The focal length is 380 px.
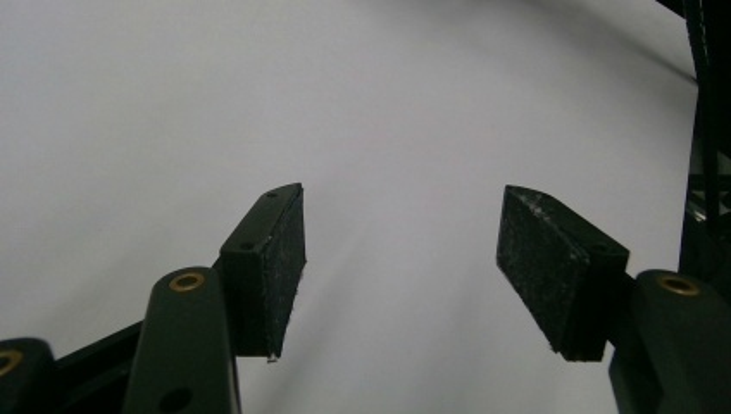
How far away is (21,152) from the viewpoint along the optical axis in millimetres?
160

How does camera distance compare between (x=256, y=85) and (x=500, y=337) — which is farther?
(x=256, y=85)

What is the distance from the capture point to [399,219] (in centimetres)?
19.3

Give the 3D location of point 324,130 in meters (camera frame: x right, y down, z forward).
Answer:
(-0.022, -0.042, 0.206)

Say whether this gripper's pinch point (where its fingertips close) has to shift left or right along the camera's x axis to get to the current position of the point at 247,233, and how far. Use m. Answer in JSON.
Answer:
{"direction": "left", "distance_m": 0.035}

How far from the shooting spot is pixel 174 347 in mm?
55

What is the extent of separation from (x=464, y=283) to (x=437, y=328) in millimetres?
28

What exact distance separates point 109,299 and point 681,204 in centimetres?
33.8

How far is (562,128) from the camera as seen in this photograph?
0.844 ft

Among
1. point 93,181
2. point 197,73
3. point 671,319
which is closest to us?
point 671,319

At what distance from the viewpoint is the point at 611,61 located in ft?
1.006

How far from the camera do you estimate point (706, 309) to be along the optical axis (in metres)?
0.062

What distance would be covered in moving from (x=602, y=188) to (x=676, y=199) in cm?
6.3

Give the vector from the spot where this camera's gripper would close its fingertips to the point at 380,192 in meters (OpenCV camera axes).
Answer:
(-0.002, -0.010, 0.086)

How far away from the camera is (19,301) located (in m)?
0.137

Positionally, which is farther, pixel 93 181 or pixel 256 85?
pixel 256 85

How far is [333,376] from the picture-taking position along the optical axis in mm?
152

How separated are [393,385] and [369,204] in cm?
8.5

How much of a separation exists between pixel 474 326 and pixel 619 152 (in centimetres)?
17.9

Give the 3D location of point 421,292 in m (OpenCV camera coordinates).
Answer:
(0.027, 0.041, 0.179)

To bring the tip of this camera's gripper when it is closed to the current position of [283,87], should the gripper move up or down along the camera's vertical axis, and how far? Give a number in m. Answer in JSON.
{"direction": "up", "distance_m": 0.070}

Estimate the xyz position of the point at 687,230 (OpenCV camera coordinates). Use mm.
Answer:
(238, 17, 275)

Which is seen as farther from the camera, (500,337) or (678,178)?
(678,178)

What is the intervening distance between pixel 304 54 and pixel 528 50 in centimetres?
17.3

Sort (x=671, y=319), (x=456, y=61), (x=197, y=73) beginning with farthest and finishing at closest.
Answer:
(x=456, y=61), (x=197, y=73), (x=671, y=319)

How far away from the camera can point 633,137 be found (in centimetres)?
27.2

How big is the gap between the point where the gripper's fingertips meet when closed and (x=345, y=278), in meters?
0.071
